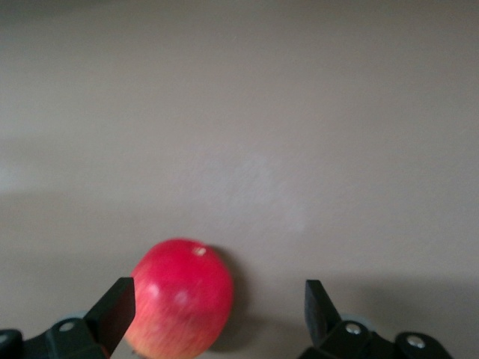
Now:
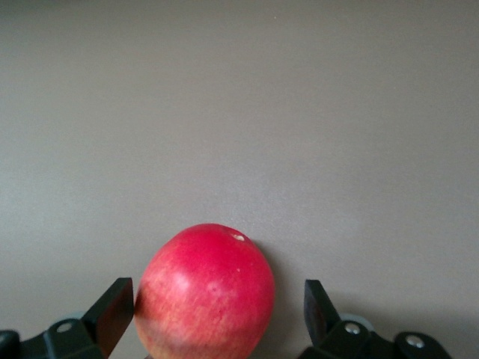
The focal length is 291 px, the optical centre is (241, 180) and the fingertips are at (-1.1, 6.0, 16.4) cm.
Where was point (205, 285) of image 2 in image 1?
[174, 296]
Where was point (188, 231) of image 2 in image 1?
[161, 249]
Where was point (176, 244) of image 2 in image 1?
[151, 263]
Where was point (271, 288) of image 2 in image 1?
[228, 289]
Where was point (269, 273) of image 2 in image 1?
[227, 277]
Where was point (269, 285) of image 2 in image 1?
[227, 287]
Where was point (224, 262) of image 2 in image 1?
[188, 276]
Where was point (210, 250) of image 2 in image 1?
[177, 267]
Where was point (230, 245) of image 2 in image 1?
[193, 260]
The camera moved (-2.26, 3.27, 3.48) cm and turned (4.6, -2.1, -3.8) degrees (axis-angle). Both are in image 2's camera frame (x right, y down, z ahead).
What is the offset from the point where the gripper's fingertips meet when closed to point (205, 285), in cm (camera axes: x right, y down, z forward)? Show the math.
In image 1: (174, 296)
Lens distortion: small
Corrected for the turn = (174, 296) rotated by (-4.6, 2.1, 3.8) degrees = (174, 318)
Disparity in y = 318 − 285 = 33 px
Pixels from centre = 318 − 180 = 138 px
Depth = (focal length × move down − pixels from centre × move ahead) ÷ disparity = (291 × 3.27 − 138 × 3.48) ÷ 33 = (951.57 − 480.24) ÷ 33 = 471.33 ÷ 33 = 14.3 cm
Right of the camera = (x − centre x) × depth ÷ focal length = (205 − 241) × 14.3 ÷ 291 = -1.8 cm
Down from the camera = (y − centre y) × depth ÷ focal length = (285 − 180) × 14.3 ÷ 291 = 5.2 cm
From the fingertips = (right, down, depth) − fingertips = (-1.8, 5.2, 14.3) − (-1.1, 6.0, 16.4) = (-0.7, -0.8, -2.1) cm
Would the fingertips close on that exact spot? maybe
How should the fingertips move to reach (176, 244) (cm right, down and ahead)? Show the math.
In image 1: (151, 263)
Lens distortion: small
Corrected for the turn = (151, 263) rotated by (-4.6, 2.1, 3.8) degrees = (154, 282)
Disparity in y = 282 − 244 = 38 px
Pixels from centre = 282 − 180 = 102 px
Depth = (focal length × move down − pixels from centre × move ahead) ÷ disparity = (291 × 3.27 − 102 × 3.48) ÷ 38 = (951.57 − 354.96) ÷ 38 = 596.61 ÷ 38 = 15.7 cm
Right of the camera = (x − centre x) × depth ÷ focal length = (176 − 241) × 15.7 ÷ 291 = -3.5 cm
Down from the camera = (y − centre y) × depth ÷ focal length = (244 − 180) × 15.7 ÷ 291 = 3.5 cm
From the fingertips = (right, down, depth) − fingertips = (-3.5, 3.5, 15.7) − (-1.1, 6.0, 16.4) = (-2.4, -2.5, -0.7) cm
Would the fingertips close on that exact spot? no
